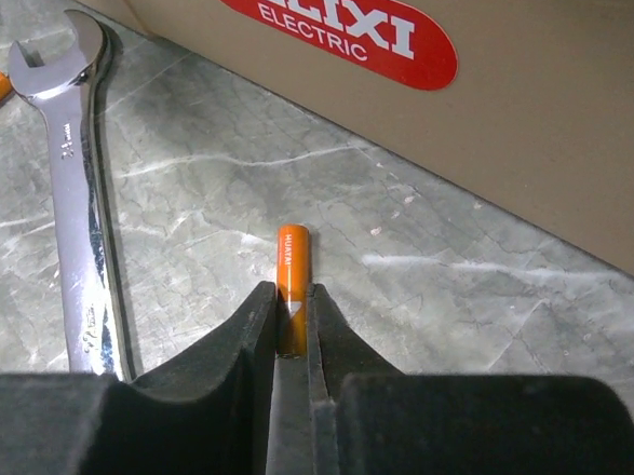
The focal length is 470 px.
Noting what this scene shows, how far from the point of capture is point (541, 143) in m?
0.102

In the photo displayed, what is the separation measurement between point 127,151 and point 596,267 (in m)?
0.175

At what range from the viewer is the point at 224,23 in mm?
143

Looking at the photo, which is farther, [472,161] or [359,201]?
[359,201]

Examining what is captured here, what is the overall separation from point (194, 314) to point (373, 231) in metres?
0.067

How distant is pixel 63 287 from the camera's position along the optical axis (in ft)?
0.551

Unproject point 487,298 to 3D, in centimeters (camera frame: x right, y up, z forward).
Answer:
(5.3, -1.9, 14.6)

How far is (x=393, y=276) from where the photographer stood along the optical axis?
15.4 cm

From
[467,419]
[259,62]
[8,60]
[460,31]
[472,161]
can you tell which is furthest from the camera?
[8,60]

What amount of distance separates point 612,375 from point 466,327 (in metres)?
0.041

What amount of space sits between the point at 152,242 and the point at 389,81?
0.105 meters

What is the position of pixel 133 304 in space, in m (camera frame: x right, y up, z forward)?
(-0.065, -0.024, 0.164)

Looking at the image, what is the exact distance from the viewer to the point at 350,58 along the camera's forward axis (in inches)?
4.67

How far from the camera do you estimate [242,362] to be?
8.4 cm

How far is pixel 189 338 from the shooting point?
157 millimetres

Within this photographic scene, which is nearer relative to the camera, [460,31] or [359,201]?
[460,31]

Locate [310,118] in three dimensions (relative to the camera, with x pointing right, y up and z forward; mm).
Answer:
(-3, 46, 180)

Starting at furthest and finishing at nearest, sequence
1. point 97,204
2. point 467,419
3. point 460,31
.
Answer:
point 97,204 > point 460,31 > point 467,419

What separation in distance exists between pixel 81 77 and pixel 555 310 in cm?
20.3

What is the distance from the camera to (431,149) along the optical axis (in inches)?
5.32

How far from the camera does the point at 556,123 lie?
0.094 meters

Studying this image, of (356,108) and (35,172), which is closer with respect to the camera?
(356,108)

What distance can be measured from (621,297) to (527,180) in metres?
0.054
